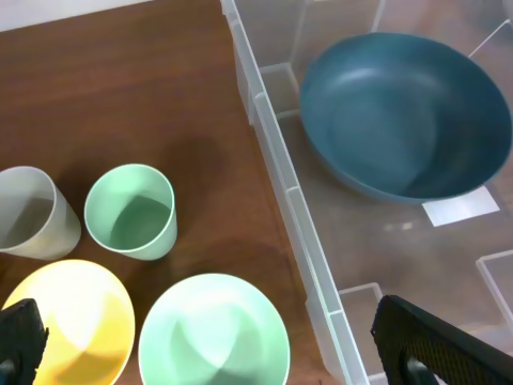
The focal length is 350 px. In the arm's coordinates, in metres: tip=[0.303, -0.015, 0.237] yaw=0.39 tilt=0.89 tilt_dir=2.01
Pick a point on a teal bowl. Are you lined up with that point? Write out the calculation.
Teal bowl: pixel (215, 342)
Going straight down, the gripper lands at: (228, 342)
Offset right in the image ≈ -0.013 m
Offset up in the image ≈ 0.000 m
Image right, in the arm's axes = (cos(yaw), sin(yaw)) = (cos(0.39), sin(0.39)) = (0.925, 0.380)
Image up, in the arm's axes = (-sin(yaw), cos(yaw)) = (-0.380, 0.925)
Move = offset right × image right + offset up × image up = -0.013 × (0.925, 0.380) + 0.000 × (-0.380, 0.925) = (-0.012, -0.005) m
New position = tip + move = (0.303, -0.015) + (-0.012, -0.005) = (0.291, -0.020) m
Length of the move = √((-0.012)² + (-0.005)²) = 0.013 m
Lined up (within 0.02 m)? 0.013 < 0.02, so yes
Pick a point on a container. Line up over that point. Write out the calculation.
Container: pixel (374, 251)
Going straight down, the gripper lands at: (228, 342)
Offset right in the image ≈ 0.146 m
Offset up in the image ≈ 0.084 m
Image right, in the arm's axes = (cos(yaw), sin(yaw)) = (cos(0.39), sin(0.39)) = (0.925, 0.380)
Image up, in the arm's axes = (-sin(yaw), cos(yaw)) = (-0.380, 0.925)
Move = offset right × image right + offset up × image up = 0.146 × (0.925, 0.380) + 0.084 × (-0.380, 0.925) = (0.103, 0.133) m
New position = tip + move = (0.303, -0.015) + (0.103, 0.133) = (0.406, 0.118) m
Length of the move = √(0.103² + 0.133²) = 0.168 m
Lined up before the move (within 0.02 m)? 0.168 ≥ 0.02, so no
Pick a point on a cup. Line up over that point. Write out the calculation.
Cup: pixel (129, 214)
Going straight down, the gripper lands at: (228, 342)
Offset right in the image ≈ -0.101 m
Offset up in the image ≈ 0.122 m
Image right, in the arm's axes = (cos(yaw), sin(yaw)) = (cos(0.39), sin(0.39)) = (0.925, 0.380)
Image up, in the arm's axes = (-sin(yaw), cos(yaw)) = (-0.380, 0.925)
Move = offset right × image right + offset up × image up = -0.101 × (0.925, 0.380) + 0.122 × (-0.380, 0.925) = (-0.140, 0.074) m
New position = tip + move = (0.303, -0.015) + (-0.140, 0.074) = (0.163, 0.059) m
Length of the move = √((-0.140)² + 0.074²) = 0.158 m
Lined up before the move (within 0.02 m)? 0.158 ≥ 0.02, so no
